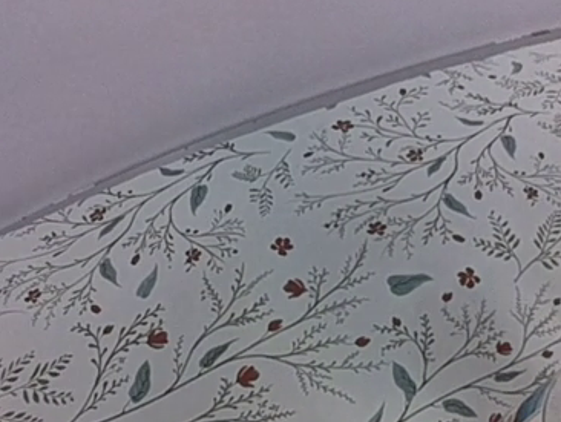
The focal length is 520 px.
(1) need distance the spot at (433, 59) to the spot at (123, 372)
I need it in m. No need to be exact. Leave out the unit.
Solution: 0.45
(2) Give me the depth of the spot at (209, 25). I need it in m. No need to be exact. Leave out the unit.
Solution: 0.44
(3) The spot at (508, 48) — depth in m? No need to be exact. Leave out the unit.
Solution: 0.55
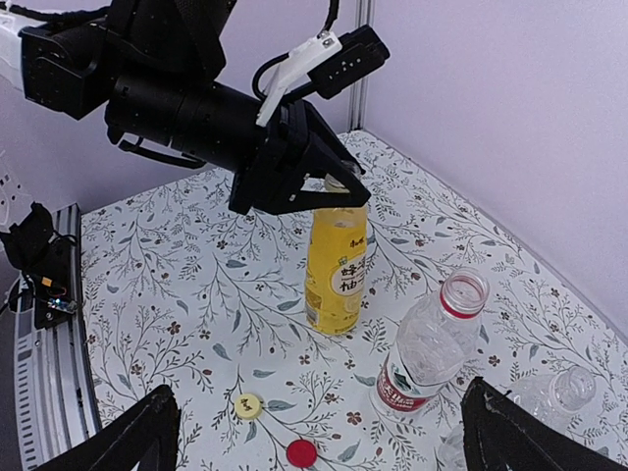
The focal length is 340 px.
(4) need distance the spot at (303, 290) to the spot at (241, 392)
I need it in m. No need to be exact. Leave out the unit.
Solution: 0.17
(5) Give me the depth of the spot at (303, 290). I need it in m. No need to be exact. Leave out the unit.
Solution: 0.46
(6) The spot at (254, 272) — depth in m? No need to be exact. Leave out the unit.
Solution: 0.48
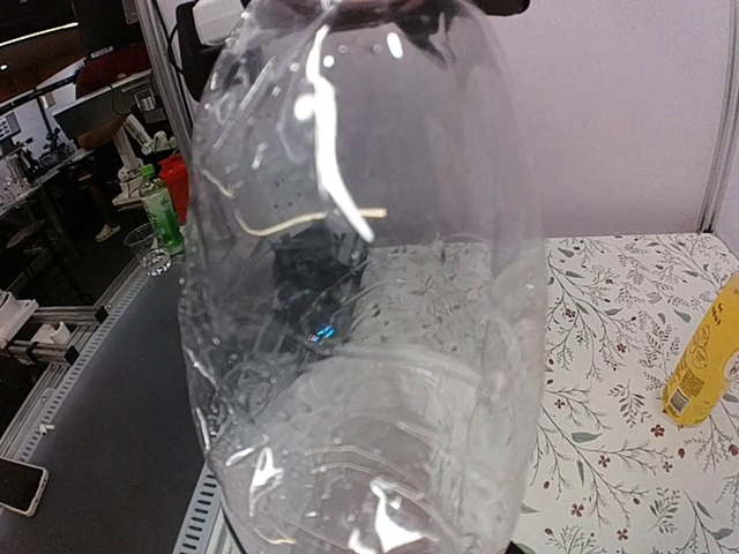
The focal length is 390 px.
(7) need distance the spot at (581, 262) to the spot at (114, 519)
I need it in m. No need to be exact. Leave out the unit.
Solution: 0.76
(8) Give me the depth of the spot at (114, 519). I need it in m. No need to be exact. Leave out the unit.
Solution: 0.34
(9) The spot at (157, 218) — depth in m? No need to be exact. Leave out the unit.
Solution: 0.76
